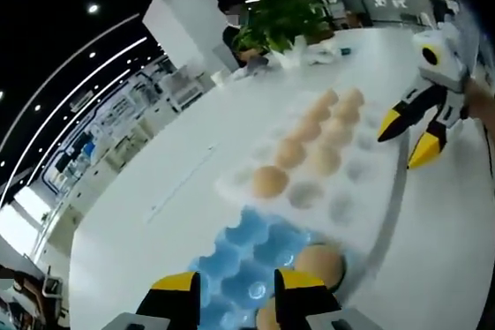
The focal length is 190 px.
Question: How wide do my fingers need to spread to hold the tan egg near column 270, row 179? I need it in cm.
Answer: It measures about 4 cm.

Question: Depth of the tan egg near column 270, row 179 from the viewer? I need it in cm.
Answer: 21 cm or so.

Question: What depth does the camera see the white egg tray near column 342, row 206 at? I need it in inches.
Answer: About 6 in.

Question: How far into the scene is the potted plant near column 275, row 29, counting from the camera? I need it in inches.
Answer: About 17 in.

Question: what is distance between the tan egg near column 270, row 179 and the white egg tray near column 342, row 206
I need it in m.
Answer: They're about 0.09 m apart.

